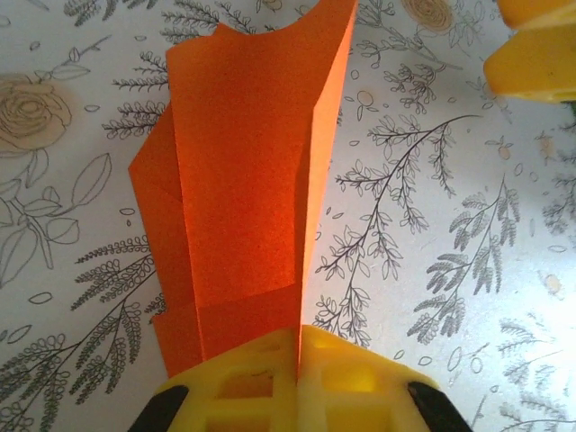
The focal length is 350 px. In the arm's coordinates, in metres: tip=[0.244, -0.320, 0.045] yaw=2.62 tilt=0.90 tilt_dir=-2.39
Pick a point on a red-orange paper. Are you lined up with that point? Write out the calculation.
Red-orange paper: pixel (229, 171)
Going straight down, the gripper lands at: (268, 348)
Gap right in the picture: about -0.019 m
Gap up in the picture: about 0.057 m
Picture right, in the arm's axes = (cos(yaw), sin(yaw)) = (cos(2.62), sin(2.62)) = (-0.867, 0.498)
Picture up, in the arm's axes = (-sin(yaw), cos(yaw)) = (-0.498, -0.867)
Move = gap right * picture right + gap up * picture up = -0.019 * (-0.867, 0.498) + 0.057 * (-0.498, -0.867) = (-0.012, -0.059) m
Target = tip + move = (0.244, -0.320) + (-0.012, -0.059) = (0.232, -0.379) m
Distance to move = sqrt((-0.012)^2 + (-0.059)^2) = 0.060 m
Lined up (within 0.02 m)? 0.060 >= 0.02, so no
